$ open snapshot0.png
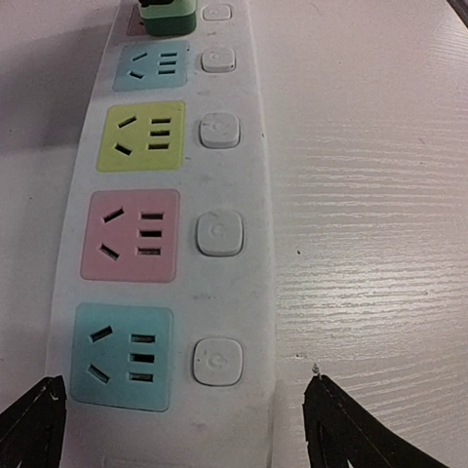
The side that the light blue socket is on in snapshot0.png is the left.
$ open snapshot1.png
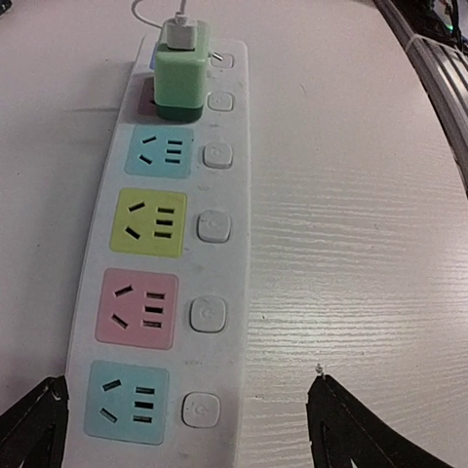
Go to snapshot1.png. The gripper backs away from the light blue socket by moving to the right.
